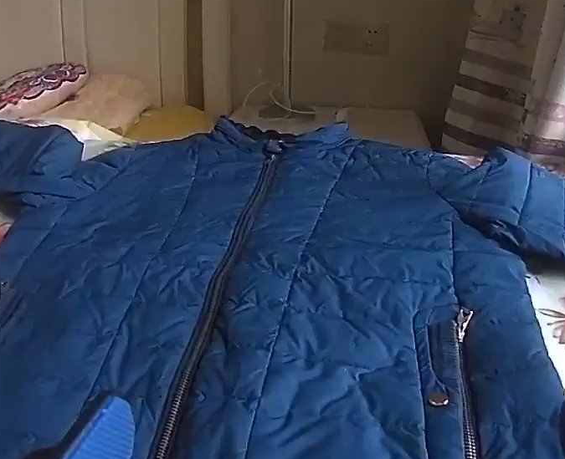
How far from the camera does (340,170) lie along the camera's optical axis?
0.63m

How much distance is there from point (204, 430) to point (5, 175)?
0.45 metres

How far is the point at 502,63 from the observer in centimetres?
100.8

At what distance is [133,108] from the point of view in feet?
4.27

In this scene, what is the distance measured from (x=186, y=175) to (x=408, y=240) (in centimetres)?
29.6

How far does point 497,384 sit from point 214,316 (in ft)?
0.69

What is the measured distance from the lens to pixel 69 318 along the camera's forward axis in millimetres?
377

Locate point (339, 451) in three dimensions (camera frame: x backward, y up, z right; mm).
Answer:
(-268, -124, 30)

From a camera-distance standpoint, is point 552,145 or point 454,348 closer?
point 454,348

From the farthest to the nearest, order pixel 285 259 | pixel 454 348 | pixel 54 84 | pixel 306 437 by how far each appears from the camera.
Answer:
pixel 54 84 > pixel 285 259 > pixel 454 348 > pixel 306 437

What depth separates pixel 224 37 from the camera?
1.34 meters

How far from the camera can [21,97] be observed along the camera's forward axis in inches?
44.11

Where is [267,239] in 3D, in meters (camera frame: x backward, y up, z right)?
(-0.484, -0.009, -0.014)

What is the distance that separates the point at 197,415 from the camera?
0.29 metres

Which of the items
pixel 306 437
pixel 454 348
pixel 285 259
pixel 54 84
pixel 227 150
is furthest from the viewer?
pixel 54 84

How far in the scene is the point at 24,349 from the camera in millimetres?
346

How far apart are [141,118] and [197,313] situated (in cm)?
107.0

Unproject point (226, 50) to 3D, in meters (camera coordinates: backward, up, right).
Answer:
(-1.359, 0.492, -0.163)

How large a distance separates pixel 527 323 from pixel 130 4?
4.428 feet

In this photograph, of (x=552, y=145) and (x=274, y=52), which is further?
(x=274, y=52)

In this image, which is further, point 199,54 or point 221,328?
point 199,54

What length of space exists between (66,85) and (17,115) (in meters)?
0.16

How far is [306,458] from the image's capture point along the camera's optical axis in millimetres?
264
